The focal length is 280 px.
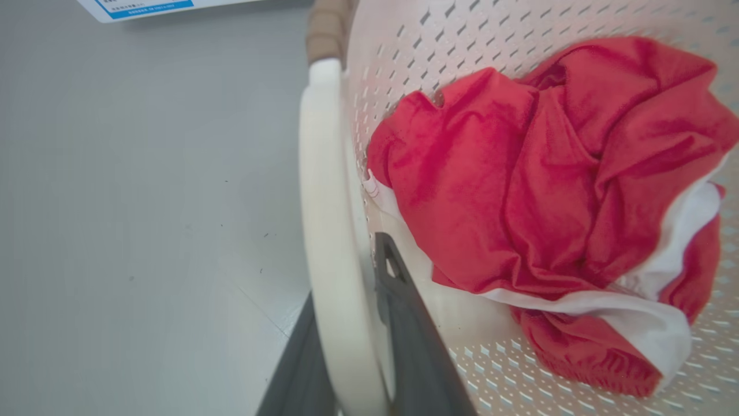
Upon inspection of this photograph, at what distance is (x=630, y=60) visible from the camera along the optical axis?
162mm

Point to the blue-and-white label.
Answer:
(138,7)

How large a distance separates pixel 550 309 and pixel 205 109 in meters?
0.279

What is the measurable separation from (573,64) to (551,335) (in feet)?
0.543

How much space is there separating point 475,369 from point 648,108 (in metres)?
0.185

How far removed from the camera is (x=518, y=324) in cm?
19.6

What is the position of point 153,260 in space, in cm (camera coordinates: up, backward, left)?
(-4.9, -22.3, 17.3)

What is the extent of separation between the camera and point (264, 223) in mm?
231

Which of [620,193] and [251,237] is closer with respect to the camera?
[620,193]

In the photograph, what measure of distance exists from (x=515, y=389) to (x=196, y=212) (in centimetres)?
25.8

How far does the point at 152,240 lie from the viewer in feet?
0.729

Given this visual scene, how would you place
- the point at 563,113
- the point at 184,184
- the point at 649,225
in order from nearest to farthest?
1. the point at 649,225
2. the point at 563,113
3. the point at 184,184

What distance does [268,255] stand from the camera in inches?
9.07

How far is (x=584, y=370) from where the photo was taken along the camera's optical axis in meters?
0.148

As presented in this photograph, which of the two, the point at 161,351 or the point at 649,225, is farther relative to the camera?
the point at 161,351

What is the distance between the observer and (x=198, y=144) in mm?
225

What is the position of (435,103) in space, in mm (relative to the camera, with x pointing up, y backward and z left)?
(67, -194, -47)

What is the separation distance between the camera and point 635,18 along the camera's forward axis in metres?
0.154
